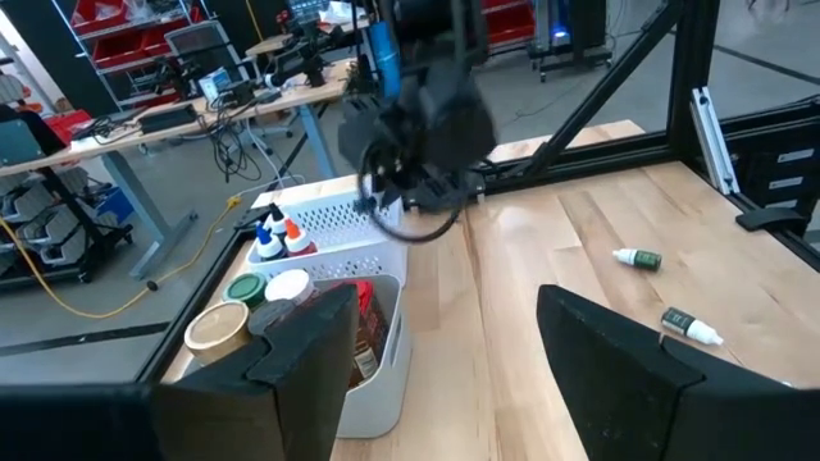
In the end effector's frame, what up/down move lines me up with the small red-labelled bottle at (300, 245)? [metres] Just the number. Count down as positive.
0.128
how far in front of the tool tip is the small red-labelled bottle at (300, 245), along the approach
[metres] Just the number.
0.369
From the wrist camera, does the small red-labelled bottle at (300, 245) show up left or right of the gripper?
left
